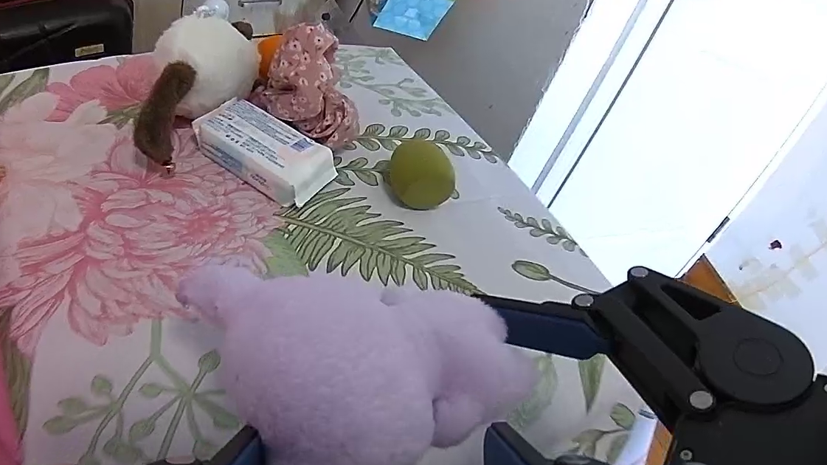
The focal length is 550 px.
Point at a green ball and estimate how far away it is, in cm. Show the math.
Pixel: (421, 174)
Edges: (402, 141), (435, 207)
Size in the image = sqrt((435 - 402)^2 + (207 - 141)^2) = 74 px
Actual size: about 4.8 cm
Distance = focal length * actual size / size in the image = 550 * 4.8 / 74 = 35.7 cm
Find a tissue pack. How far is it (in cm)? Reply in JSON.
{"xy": [265, 150], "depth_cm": 31.5}
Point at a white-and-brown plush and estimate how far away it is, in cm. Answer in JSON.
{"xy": [206, 65], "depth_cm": 30.9}
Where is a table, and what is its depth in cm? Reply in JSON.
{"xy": [442, 249], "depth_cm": 33.8}
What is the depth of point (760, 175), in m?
1.178
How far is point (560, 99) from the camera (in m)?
0.733
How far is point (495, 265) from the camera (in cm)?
34.5
